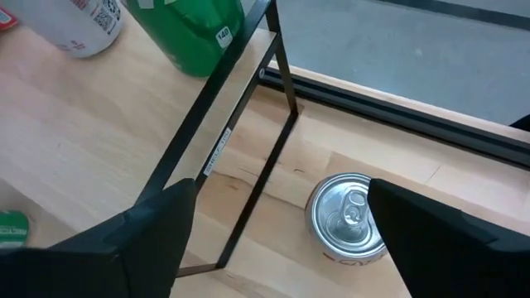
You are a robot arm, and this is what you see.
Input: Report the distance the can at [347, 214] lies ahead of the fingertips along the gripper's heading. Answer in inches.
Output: About 2.1 inches.
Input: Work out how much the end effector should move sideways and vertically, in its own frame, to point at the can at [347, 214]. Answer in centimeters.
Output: Right 4.5 centimeters and down 4.9 centimeters.
